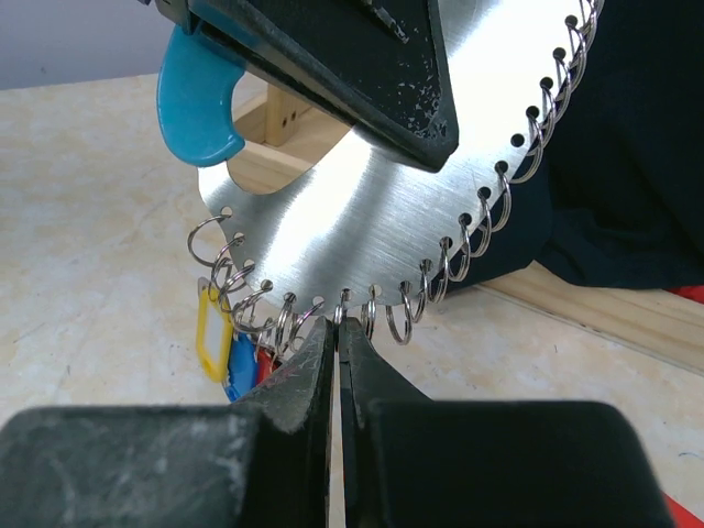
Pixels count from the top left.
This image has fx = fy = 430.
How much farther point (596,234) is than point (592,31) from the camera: 20 cm.
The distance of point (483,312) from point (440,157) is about 24 cm.
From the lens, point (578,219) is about 34 cm away.
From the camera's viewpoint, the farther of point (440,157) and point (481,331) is point (481,331).
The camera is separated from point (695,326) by 31 cm.
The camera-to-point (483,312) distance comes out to 35 cm.
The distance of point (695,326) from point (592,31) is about 28 cm.
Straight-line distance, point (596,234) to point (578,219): 2 cm.
